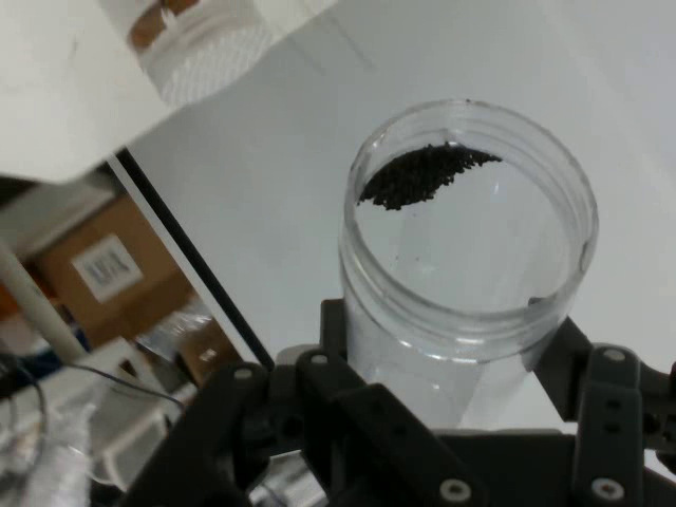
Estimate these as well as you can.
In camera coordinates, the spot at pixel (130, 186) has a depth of 109.1 cm.
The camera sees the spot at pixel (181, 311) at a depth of 124.7 cm.
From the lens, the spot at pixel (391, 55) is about 98.3 cm away.
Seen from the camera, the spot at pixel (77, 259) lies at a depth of 124.3 cm.
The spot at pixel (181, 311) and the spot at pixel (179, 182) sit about 31.5 cm from each other.
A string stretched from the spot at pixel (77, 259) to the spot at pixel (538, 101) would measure 88.3 cm.
